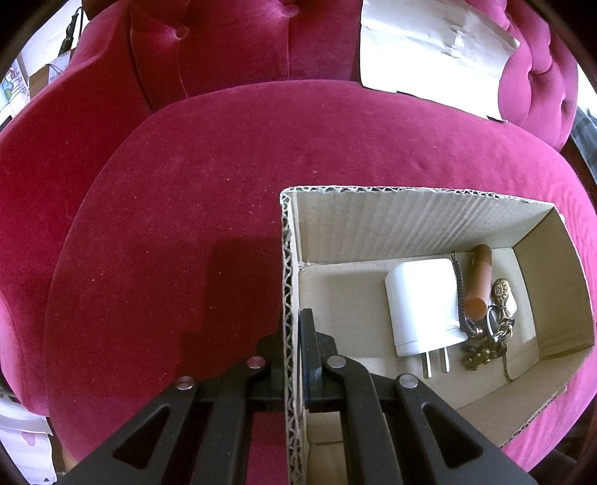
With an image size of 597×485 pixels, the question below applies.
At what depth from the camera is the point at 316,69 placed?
0.277 metres

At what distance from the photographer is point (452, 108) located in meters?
0.238

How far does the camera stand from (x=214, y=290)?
141 millimetres

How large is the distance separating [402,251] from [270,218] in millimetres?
93

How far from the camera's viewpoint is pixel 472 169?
180 mm

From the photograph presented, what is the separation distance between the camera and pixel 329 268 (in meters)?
0.142

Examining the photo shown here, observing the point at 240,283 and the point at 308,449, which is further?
the point at 240,283

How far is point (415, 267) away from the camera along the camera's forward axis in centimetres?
11.3

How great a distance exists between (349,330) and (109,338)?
17.7 centimetres

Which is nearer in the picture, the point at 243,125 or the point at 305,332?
the point at 305,332

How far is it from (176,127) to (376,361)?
1.090 feet

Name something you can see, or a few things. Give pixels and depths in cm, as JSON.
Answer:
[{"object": "brown cylinder", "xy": [480, 284], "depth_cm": 10.1}, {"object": "open cardboard box", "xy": [410, 220], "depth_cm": 10.5}, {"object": "white plug adapter", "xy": [425, 299], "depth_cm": 10.5}]

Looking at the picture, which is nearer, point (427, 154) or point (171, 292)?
point (171, 292)

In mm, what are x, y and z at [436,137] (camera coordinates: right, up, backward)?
(162, 138, -201)

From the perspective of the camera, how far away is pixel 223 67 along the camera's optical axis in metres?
0.268

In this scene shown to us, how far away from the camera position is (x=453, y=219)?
0.339ft

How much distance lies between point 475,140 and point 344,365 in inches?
12.58

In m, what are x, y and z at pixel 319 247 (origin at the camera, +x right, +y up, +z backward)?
(0.014, 0.006, -0.126)
